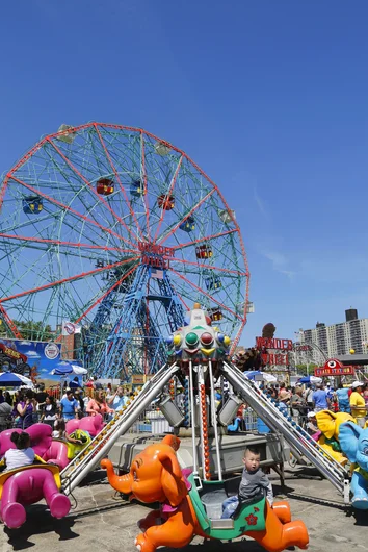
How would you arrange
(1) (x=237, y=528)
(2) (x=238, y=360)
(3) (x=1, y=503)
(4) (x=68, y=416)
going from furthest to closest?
(2) (x=238, y=360), (4) (x=68, y=416), (3) (x=1, y=503), (1) (x=237, y=528)

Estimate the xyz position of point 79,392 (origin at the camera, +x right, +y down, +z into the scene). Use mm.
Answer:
(-3331, 3694, 14581)

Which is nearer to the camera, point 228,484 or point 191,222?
point 228,484

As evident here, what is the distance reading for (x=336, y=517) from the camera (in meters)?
6.03

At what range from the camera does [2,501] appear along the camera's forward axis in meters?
5.25

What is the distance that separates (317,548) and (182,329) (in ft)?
11.1

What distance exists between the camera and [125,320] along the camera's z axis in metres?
27.2

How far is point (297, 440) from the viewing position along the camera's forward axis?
22.3ft

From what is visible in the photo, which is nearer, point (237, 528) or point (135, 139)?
point (237, 528)

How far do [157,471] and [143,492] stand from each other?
0.76ft

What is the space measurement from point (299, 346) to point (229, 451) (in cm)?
5470

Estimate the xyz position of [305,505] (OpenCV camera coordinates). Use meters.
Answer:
(1.76, 3.32, 6.61)

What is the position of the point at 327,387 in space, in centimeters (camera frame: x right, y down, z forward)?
(609, 472, 1918)

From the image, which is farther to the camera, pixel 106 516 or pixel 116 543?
pixel 106 516

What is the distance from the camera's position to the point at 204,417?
617cm

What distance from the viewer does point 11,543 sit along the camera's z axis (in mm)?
5387

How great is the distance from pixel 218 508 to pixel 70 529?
2.08 meters

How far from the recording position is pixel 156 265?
1142 inches

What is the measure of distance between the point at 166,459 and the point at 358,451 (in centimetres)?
280

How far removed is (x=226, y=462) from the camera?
21.6 ft

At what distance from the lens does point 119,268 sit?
28680 millimetres

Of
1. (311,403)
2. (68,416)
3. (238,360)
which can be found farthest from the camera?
(238,360)

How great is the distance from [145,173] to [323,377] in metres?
17.7
